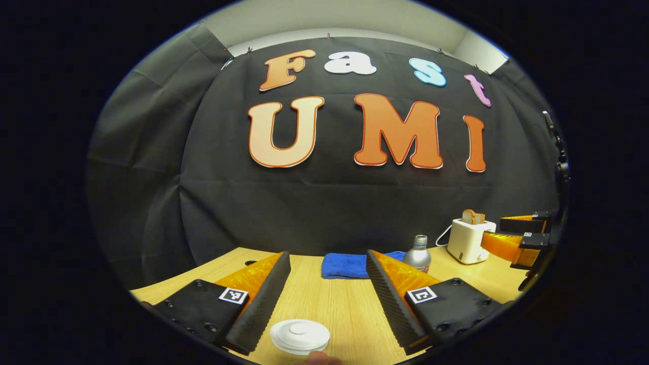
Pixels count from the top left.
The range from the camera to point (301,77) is 22.2 in.
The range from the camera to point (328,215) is 22.7 in.
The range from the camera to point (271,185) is 23.2 in.
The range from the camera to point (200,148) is 21.4 in.
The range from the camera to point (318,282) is 15.7 in.
